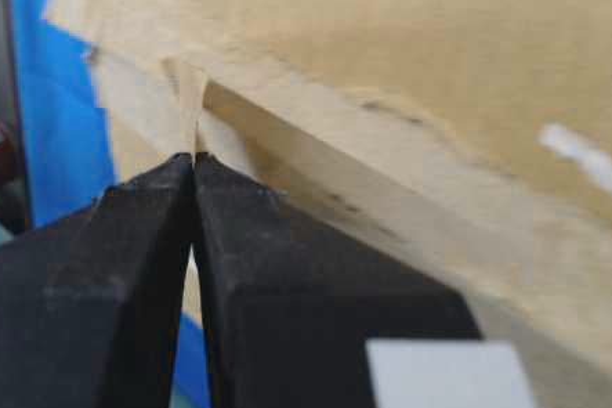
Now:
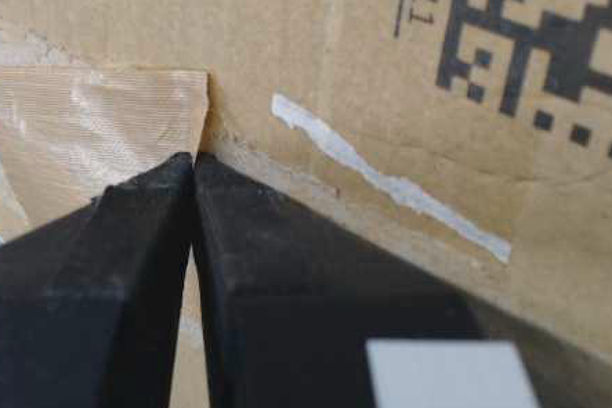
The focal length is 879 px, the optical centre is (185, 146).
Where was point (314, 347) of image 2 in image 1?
on the gripper
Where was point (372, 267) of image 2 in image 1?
on the gripper
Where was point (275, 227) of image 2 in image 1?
on the gripper
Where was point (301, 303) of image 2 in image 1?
on the gripper
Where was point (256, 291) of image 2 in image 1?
on the gripper
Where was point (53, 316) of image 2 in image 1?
on the gripper
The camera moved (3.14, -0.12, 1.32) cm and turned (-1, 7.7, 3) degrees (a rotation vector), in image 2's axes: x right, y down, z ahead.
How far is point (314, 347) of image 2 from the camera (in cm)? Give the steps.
In image 1: it moves with the camera, so can't triangulate
Depth ≈ 7.2 cm
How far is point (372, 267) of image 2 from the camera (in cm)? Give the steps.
In image 1: it moves with the camera, so can't triangulate
Depth ≈ 9.7 cm
